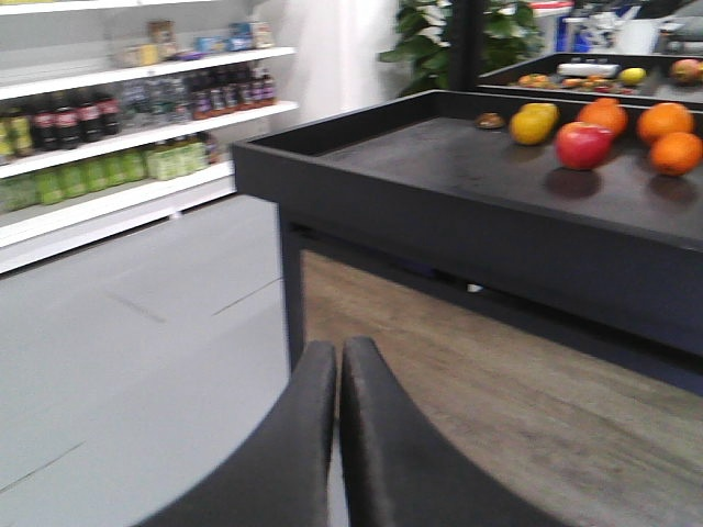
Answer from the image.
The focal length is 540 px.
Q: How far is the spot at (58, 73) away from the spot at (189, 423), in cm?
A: 199.1 centimeters
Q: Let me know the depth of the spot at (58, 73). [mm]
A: 2629 millimeters
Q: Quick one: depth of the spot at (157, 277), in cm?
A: 221.3 centimeters
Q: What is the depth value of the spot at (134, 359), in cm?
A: 171.0 centimeters
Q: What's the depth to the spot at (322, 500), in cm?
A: 6.5 centimeters
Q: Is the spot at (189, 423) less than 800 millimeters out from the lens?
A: no
